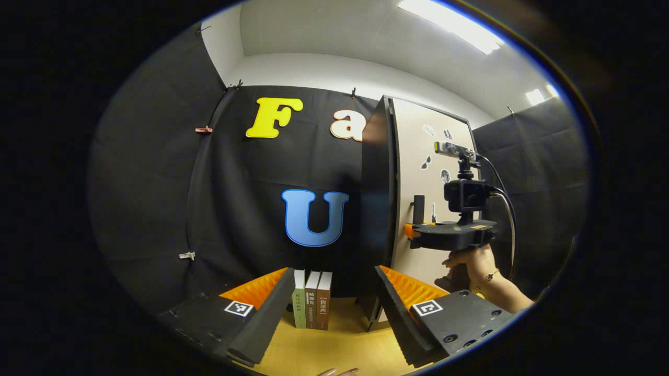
Question: Could you check if the spot at <258, 167> is closer to the camera than 150 cm?
(a) Yes
(b) No
Answer: a

Question: is the spot at <216, 212> closer than 30 cm to the camera
(a) No
(b) Yes
Answer: a

Question: How far into the scene is the spot at <260, 148>, counting from the camera?
(a) 12.8 cm
(b) 41.6 cm
(c) 75.0 cm
(d) 23.1 cm
Answer: c

Question: How far do you reckon the spot at <216, 212> is from the spot at <215, 147>?
(a) 21.5 cm
(b) 37.1 cm
Answer: b

Question: How far does the spot at <341, 82> lie from the point of view of this shot?
(a) 48.5 cm
(b) 100.4 cm
Answer: b

Question: Find the distance between the spot at <271, 134> and the spot at <260, 148>.
(a) 10.1 cm
(b) 7.1 cm
(c) 14.3 cm
(d) 5.0 cm
Answer: a

Question: Looking at this photo, is the spot at <215, 147> farther from the camera than the spot at <424, 90>?
(a) No
(b) Yes
Answer: a

Question: How far does the camera sit from the spot at <271, 134>?
(a) 76.7 cm
(b) 27.4 cm
(c) 45.8 cm
(d) 16.4 cm
Answer: a

